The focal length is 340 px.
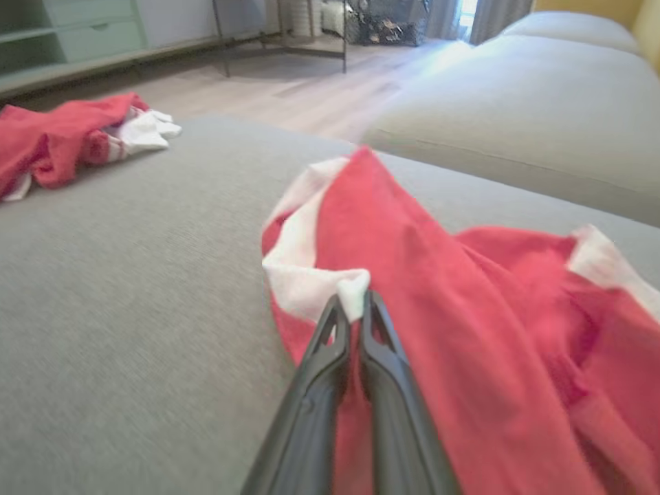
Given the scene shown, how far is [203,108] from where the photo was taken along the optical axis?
1.687m

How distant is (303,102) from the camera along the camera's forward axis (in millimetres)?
1756

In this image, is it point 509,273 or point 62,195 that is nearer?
point 509,273

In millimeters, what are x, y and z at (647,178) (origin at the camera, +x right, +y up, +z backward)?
(422, 93, -421)

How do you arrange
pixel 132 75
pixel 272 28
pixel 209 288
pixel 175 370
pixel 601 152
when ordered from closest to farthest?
pixel 175 370 < pixel 209 288 < pixel 601 152 < pixel 132 75 < pixel 272 28

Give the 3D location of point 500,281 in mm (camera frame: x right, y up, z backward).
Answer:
(81, -16, -157)

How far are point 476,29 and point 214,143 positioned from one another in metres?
3.483

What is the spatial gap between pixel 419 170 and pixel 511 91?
1.293 ft

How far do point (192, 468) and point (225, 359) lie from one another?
0.053 meters

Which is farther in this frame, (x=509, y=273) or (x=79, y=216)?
(x=79, y=216)

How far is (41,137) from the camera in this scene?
34.0 centimetres

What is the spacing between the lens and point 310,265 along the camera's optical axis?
0.431 feet

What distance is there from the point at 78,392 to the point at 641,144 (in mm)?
694

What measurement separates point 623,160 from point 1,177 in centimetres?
72.4

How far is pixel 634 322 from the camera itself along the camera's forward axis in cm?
11.2

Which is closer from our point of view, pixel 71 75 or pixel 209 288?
pixel 209 288

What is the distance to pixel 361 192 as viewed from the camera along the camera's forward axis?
5.45 inches

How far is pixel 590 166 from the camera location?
0.446 meters

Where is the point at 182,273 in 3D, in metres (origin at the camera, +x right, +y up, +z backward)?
(-0.101, -0.018, -0.238)

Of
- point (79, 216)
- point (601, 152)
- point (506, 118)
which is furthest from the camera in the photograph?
point (506, 118)

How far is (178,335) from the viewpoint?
199 millimetres

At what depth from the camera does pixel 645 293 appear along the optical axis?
0.144 meters

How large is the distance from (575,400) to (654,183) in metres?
0.476
